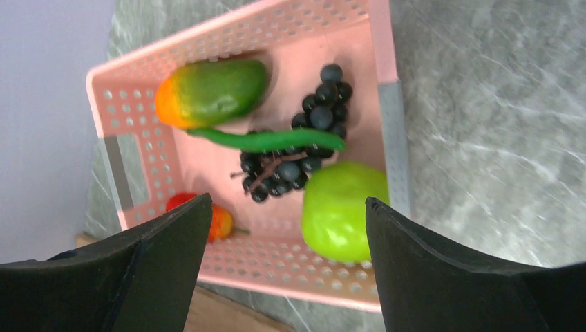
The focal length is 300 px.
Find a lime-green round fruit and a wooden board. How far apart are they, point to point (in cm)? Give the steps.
Lime-green round fruit: at (341, 186), depth ~ 20.7 cm
Wooden board: at (216, 315), depth ~ 39.1 cm
Difference in the image plane ~ 22.8 cm
Depth difference = 39.1 - 20.7 = 18.4 cm
Distance = sqrt(difference in the image plane**2 + depth difference**2) = sqrt(22.8**2 + 18.4**2) = 29.3 cm
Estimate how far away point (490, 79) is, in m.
0.21
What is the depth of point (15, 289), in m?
0.05
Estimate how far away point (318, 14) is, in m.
0.22
